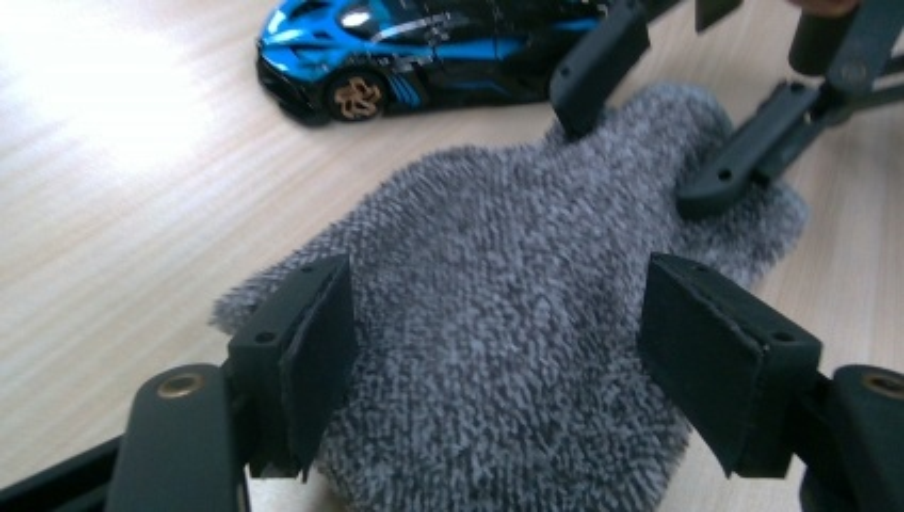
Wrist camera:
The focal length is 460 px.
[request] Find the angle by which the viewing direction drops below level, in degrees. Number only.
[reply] 54
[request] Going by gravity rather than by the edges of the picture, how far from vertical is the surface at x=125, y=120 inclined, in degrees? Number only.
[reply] 90
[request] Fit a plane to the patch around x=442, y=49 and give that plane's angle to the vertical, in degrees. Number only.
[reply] 65
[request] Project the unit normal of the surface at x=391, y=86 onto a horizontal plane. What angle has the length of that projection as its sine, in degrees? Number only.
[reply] 80
